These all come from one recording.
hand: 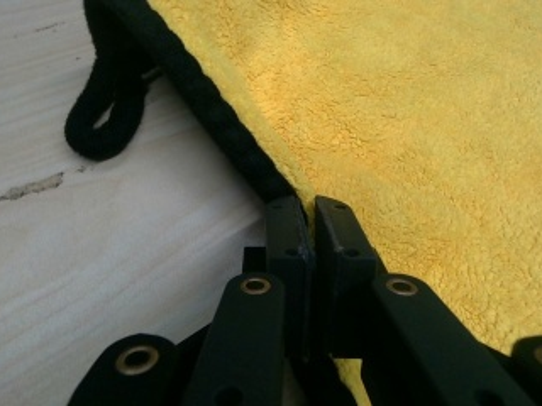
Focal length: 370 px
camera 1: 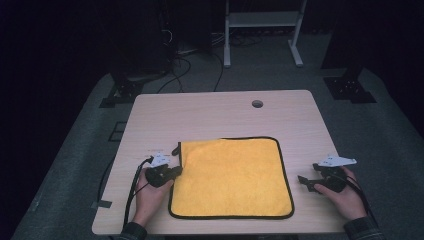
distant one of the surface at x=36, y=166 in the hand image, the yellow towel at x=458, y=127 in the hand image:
The yellow towel at x=458, y=127 in the hand image
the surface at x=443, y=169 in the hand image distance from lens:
141 millimetres
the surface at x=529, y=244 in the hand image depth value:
127 millimetres
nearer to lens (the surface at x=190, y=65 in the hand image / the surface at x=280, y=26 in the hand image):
The surface at x=190, y=65 in the hand image
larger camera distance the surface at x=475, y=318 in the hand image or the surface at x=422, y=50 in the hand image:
The surface at x=422, y=50 in the hand image
